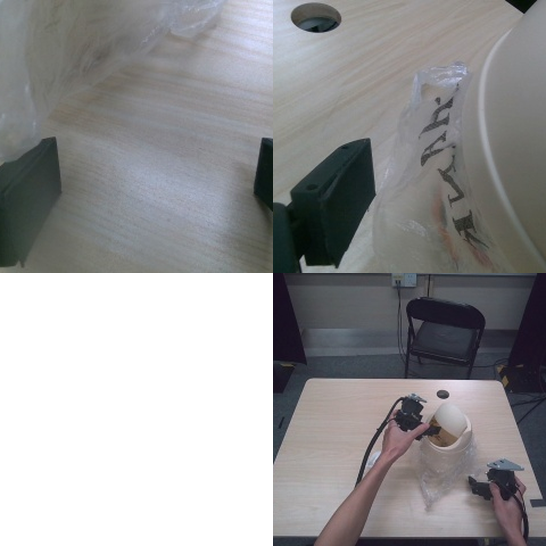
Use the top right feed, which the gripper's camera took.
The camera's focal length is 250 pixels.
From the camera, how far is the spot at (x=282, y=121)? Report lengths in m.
0.217 metres.
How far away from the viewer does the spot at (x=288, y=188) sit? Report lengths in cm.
19.1 centimetres.
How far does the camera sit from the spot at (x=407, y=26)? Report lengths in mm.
299 millimetres.
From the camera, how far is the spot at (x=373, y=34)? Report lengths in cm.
28.4 centimetres.
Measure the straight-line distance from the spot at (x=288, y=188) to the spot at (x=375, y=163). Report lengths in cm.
6.4 centimetres.
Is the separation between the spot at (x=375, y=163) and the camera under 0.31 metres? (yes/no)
Yes.
